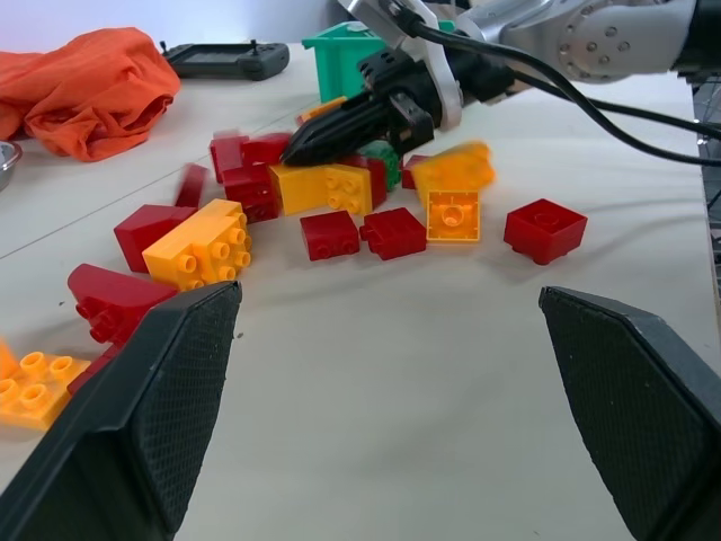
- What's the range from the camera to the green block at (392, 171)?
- approx. 325 millimeters
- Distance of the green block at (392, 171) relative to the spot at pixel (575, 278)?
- approx. 146 millimeters
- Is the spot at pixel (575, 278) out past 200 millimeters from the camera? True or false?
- true
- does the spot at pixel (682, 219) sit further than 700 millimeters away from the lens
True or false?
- false
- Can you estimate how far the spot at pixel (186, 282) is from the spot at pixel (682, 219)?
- approx. 311 millimeters
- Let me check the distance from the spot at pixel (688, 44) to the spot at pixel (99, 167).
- approx. 475 millimeters
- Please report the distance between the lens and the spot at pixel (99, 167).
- approx. 421 millimeters
